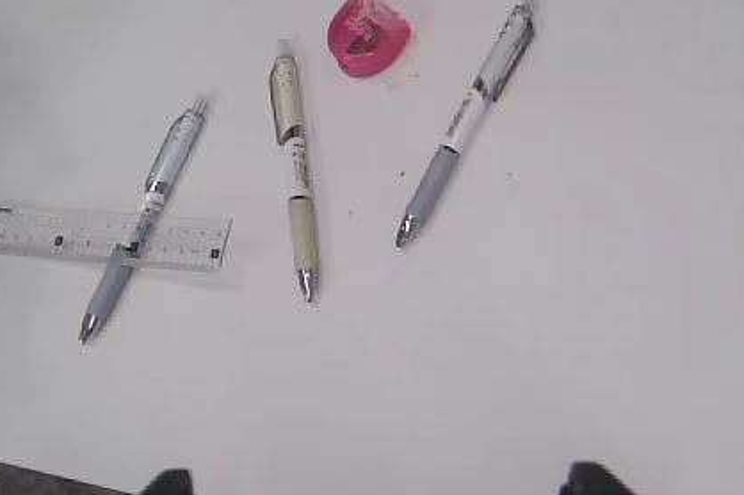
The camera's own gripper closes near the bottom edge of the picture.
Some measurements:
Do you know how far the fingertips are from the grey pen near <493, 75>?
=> About 35.3 cm.
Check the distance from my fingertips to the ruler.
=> About 43.3 cm.
